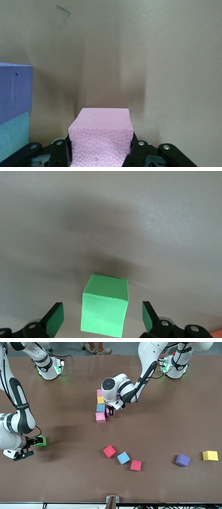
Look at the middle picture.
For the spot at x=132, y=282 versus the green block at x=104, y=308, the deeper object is the spot at x=132, y=282.
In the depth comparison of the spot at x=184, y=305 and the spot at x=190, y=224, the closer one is the spot at x=190, y=224.
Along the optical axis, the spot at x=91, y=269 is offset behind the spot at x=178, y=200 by 3.9 cm.
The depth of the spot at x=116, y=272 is 22.1 cm.
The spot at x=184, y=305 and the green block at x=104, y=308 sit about 14.4 cm from each other.
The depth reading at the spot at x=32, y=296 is 24.7 cm.
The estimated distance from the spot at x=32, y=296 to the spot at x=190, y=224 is 29.1 cm.
